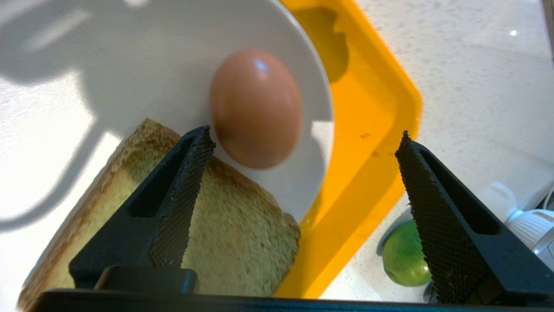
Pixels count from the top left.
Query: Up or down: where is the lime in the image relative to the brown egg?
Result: down
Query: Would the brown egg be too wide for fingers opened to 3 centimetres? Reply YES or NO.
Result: YES
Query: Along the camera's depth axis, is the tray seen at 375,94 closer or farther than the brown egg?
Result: farther
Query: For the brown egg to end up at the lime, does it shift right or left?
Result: right
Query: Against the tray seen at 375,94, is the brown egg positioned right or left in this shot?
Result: left
